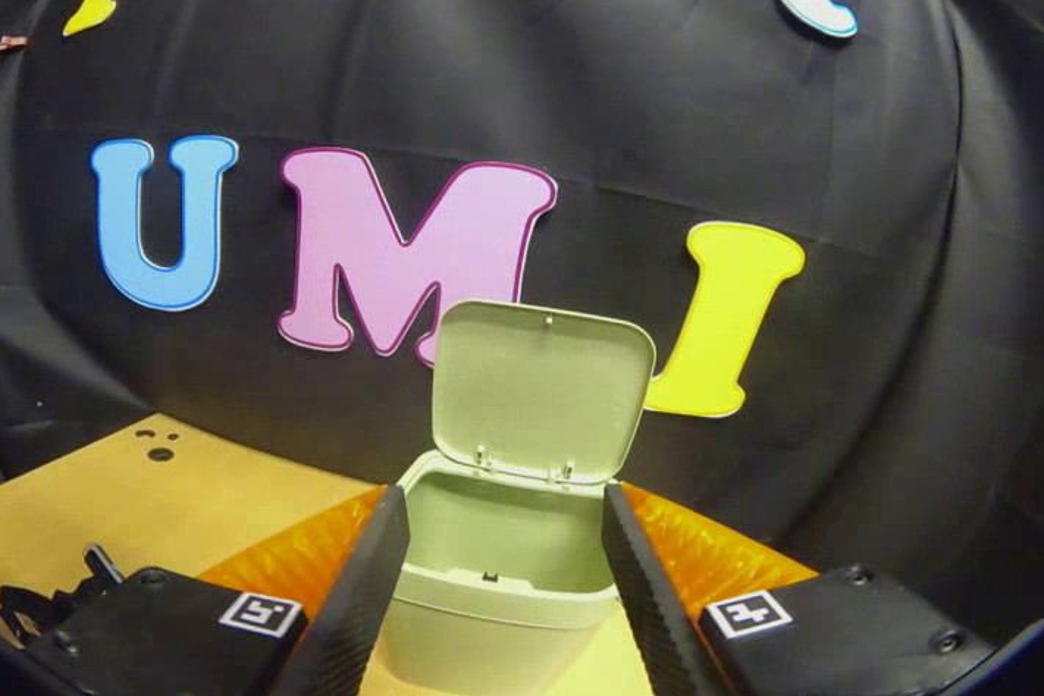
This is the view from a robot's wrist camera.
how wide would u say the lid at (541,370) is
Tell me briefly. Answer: Roughly 19.1 cm.
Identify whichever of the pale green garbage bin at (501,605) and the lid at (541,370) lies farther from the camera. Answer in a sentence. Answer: The lid is further.
